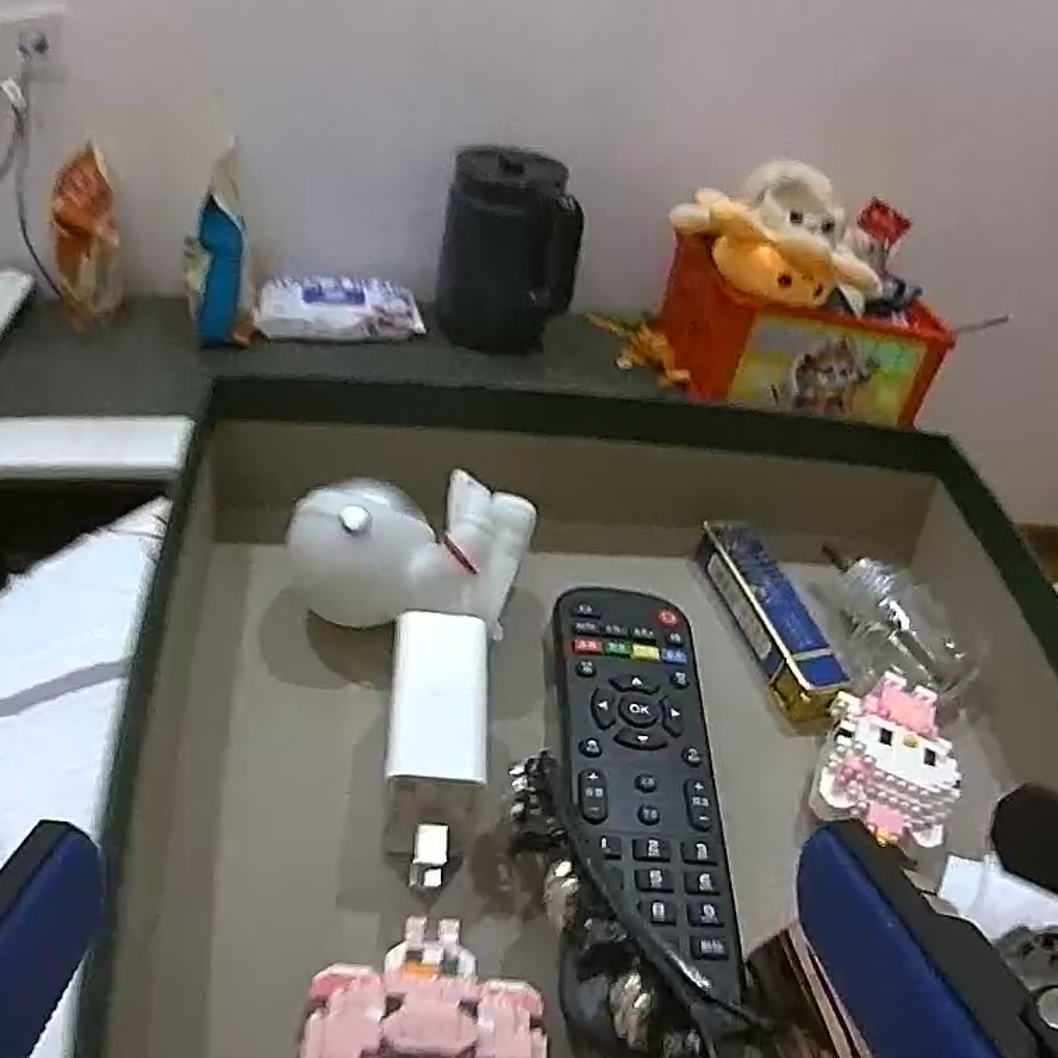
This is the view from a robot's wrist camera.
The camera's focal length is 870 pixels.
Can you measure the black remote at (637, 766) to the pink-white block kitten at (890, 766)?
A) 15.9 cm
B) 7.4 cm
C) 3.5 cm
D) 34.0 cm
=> B)
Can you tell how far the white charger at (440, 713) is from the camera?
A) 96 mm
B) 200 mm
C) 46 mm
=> B)
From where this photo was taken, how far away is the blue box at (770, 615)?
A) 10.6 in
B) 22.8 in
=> A)
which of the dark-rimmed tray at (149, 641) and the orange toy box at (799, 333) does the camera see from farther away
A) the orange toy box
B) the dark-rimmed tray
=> A)
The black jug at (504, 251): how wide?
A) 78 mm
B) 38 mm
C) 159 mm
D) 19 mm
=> C)
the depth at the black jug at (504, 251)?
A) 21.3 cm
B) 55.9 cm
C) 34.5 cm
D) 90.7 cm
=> D)
